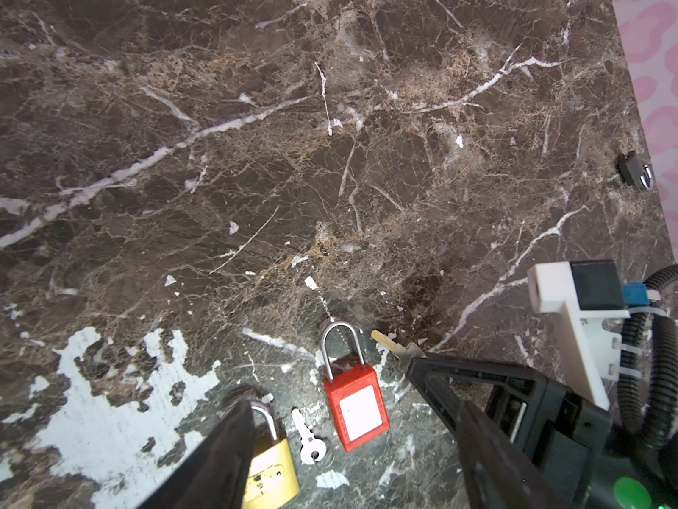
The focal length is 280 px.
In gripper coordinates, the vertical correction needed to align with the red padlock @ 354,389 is 9.2 centimeters down.
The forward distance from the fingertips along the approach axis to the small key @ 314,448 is 7.3 centimeters.
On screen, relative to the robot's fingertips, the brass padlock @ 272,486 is lower.
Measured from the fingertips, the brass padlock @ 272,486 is 14.9 centimeters away.
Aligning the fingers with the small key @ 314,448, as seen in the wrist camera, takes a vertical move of 13.5 centimeters down.
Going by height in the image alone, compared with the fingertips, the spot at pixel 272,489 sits lower.
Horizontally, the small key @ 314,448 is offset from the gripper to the left.
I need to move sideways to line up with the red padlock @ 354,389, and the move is 0.3 centimeters to the right.
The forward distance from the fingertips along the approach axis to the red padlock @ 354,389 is 8.6 centimeters.
